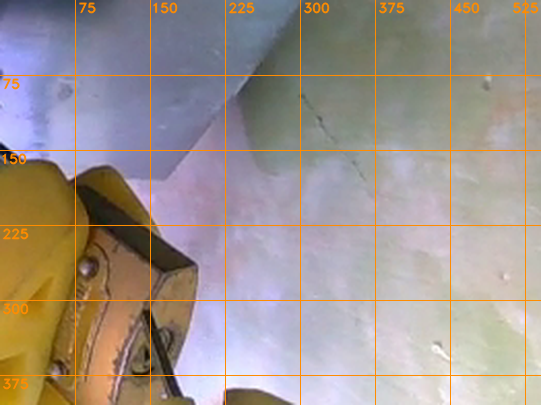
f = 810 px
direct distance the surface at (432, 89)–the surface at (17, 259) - 9 cm
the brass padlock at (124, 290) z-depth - 11 cm
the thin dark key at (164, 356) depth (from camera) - 12 cm
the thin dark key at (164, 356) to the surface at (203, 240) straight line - 17 cm
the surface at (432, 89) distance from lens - 17 cm
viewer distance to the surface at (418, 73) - 17 cm
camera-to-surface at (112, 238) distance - 12 cm
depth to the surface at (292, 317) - 23 cm
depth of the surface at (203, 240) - 29 cm
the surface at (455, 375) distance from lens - 17 cm
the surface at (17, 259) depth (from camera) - 11 cm
